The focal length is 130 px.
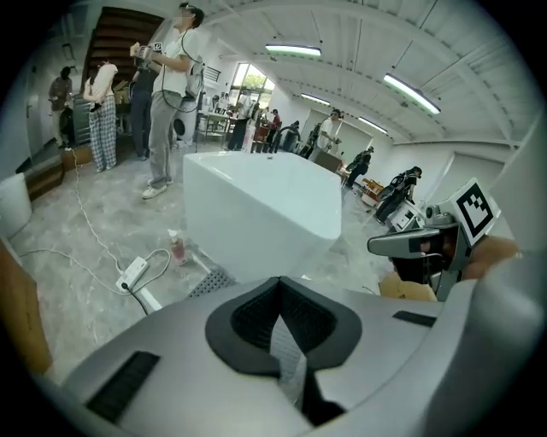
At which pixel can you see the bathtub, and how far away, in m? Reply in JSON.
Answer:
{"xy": [266, 214], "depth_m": 0.403}

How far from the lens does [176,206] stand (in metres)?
0.929

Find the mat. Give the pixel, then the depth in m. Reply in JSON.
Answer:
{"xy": [212, 282], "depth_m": 0.622}

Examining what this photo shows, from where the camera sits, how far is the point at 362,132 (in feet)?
11.272

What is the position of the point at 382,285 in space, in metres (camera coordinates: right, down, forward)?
(1.031, 0.679, 0.940)

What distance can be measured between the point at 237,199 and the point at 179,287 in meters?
0.582

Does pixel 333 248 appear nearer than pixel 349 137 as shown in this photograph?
Yes

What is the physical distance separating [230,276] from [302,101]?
17.600ft

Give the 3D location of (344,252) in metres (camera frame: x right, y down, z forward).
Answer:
(0.711, 0.383, 1.223)

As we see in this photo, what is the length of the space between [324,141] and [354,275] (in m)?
2.415

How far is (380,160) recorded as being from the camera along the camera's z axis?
3.442 metres

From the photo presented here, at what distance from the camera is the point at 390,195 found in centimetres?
230.0

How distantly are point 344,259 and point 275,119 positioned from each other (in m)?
4.452

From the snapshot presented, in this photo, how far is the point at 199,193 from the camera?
0.527 metres

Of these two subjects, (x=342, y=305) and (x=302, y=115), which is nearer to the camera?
(x=342, y=305)

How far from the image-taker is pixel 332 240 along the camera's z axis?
372 mm

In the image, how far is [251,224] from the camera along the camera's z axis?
453mm

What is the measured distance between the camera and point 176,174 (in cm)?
128.5

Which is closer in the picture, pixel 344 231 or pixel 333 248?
pixel 333 248
